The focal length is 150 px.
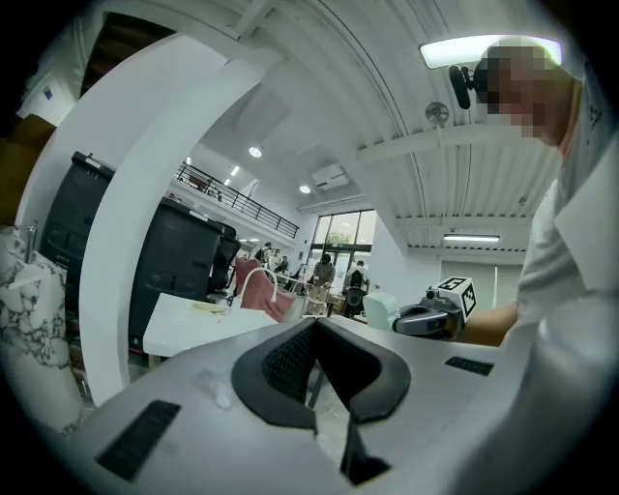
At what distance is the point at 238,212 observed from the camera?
605.6 cm

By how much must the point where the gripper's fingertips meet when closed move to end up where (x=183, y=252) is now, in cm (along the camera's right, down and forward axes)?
(-84.2, -1.4, 65.5)

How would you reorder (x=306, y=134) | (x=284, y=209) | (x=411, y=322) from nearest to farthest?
1. (x=411, y=322)
2. (x=306, y=134)
3. (x=284, y=209)

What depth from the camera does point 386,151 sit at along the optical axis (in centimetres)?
147.5

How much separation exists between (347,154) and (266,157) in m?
5.108

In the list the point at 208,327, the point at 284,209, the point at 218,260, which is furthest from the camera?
the point at 284,209

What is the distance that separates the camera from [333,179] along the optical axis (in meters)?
5.796

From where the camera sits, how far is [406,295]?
3928 millimetres

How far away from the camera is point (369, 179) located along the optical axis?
203.9cm

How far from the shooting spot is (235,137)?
176.78 inches

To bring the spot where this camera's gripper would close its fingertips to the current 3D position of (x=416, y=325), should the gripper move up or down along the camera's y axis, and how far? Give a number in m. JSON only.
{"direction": "down", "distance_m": 0.078}

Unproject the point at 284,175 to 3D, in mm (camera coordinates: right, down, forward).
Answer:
(-1274, -3340, 6365)

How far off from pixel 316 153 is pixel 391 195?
3565mm

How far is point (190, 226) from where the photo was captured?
2.602 ft

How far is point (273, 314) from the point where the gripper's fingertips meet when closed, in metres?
1.625

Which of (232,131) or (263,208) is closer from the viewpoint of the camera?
(232,131)

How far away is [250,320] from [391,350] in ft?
3.348

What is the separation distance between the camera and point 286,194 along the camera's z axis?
7.418 metres

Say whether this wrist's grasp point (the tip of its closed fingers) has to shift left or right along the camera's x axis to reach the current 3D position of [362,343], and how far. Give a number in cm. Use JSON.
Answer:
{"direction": "right", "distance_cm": 1.8}

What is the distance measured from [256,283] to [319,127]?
179.4 cm

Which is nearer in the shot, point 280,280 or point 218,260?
point 218,260

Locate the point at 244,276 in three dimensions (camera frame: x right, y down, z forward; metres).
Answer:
(-0.698, 0.302, 1.408)

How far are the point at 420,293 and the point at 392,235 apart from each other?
6.978 ft

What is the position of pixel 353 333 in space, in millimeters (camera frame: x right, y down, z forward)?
(25, 52, 79)

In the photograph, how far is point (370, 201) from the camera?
243.5 centimetres

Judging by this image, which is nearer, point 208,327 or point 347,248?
point 208,327

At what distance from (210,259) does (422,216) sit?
365.0 centimetres
